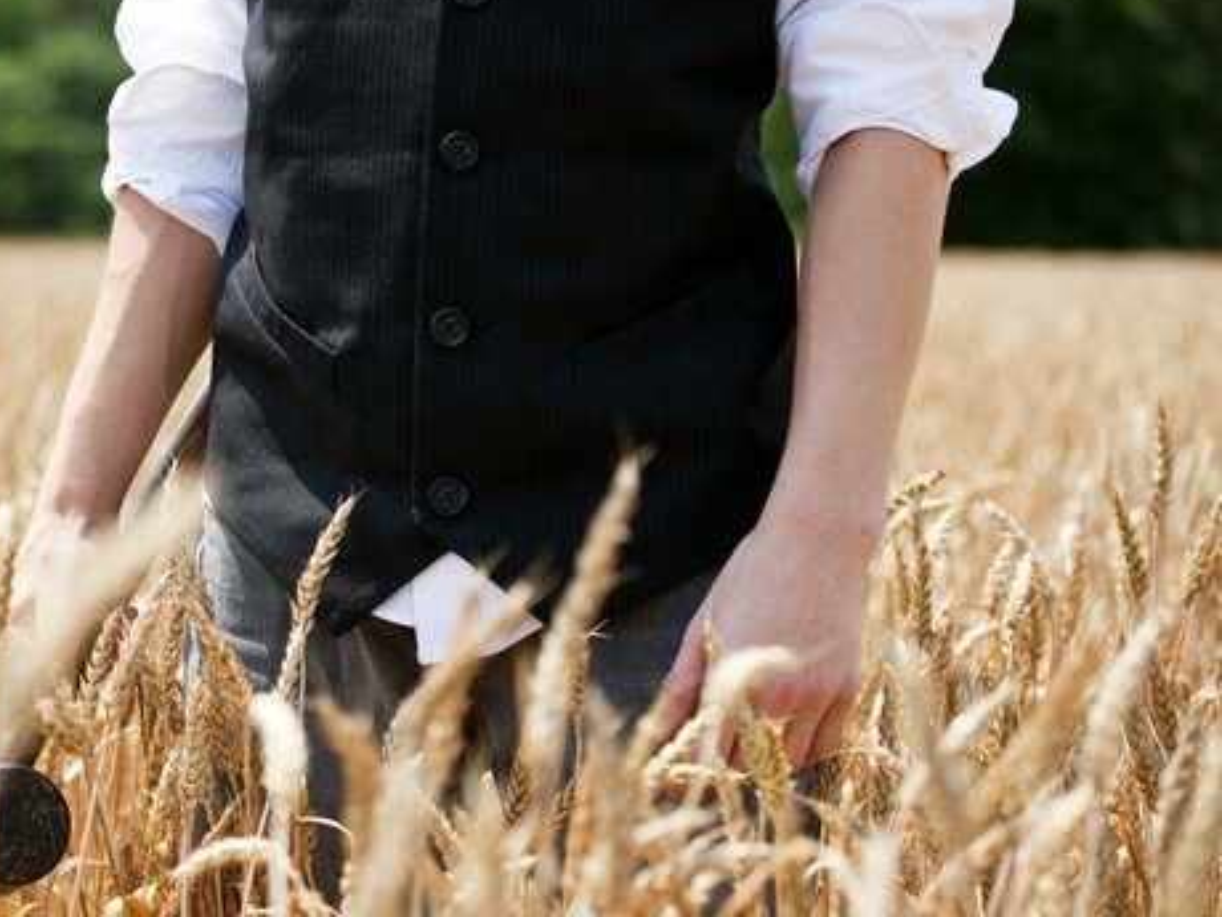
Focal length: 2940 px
Q: What's the camera depth reading for the shirt cuff at (885,86)? Measure in feet. Return JSON.
A: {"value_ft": 5.4}
Q: what is distance of the grey trousers at (394,668) to the camera
Measure in feet. Return JSON.
A: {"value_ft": 5.8}
Q: Need depth of the point at (689,477) from the camera. Measure in feet. Return JSON.
A: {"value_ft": 5.5}
Q: How far from the grey trousers at (394,668) is the shirt cuff at (885,86)? Measure in feet. Return JSON.
A: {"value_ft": 1.5}
Q: Tell me the distance from the viewpoint to the point at (277,67). Measure in feet. Return JSON.
A: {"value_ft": 5.9}
